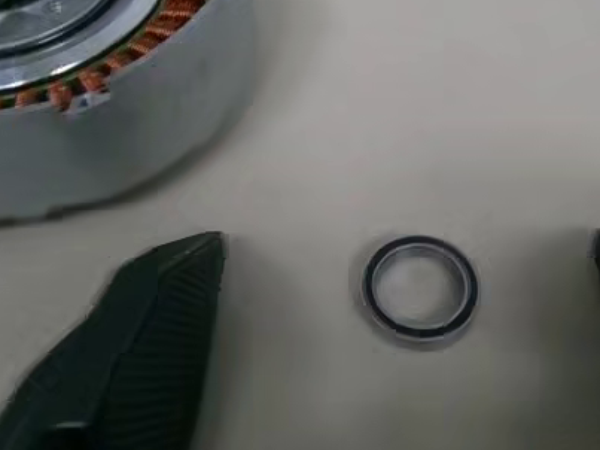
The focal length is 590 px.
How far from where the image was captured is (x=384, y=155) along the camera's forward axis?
0.386ft

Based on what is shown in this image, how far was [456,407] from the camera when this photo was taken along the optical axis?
0.090m

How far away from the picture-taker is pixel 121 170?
0.361ft

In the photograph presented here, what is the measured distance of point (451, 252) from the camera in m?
0.104

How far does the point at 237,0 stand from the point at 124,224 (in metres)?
0.049

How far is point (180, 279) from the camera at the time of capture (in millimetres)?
80

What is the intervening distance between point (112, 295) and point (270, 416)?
3.3 centimetres

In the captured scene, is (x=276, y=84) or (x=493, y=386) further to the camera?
(x=276, y=84)

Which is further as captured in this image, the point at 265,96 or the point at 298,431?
the point at 265,96

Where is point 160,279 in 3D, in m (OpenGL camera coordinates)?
(-0.017, -0.007, -0.076)

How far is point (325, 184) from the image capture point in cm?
11.5

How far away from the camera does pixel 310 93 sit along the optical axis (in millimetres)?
129

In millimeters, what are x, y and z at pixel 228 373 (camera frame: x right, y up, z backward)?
(-11, -23, -96)

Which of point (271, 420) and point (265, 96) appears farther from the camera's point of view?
point (265, 96)

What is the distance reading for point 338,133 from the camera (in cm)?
12.2

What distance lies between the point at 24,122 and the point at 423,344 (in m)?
0.073

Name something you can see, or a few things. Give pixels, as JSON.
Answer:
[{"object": "tiny loose metal ring", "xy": [420, 288]}]

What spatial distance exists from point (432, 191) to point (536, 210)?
2.0 cm
